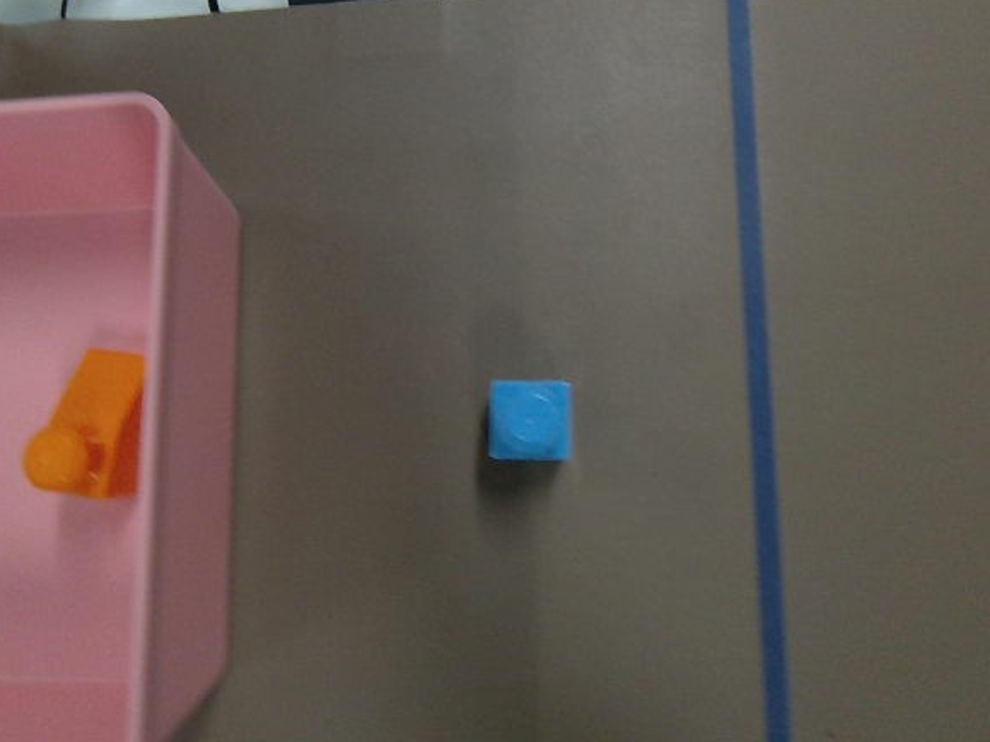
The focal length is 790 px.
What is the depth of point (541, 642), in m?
0.338
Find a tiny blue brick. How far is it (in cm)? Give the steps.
Position in the image: (529, 410)
Edge pixels: (490, 420), (570, 420)
Apparent size = 570 − 490 = 80 px
True size ≈ 3.1 cm
Distance = focal length × true size / apparent size = 790 × 3.1 / 80 = 30.6 cm
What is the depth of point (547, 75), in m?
0.375
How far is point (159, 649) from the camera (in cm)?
26.3
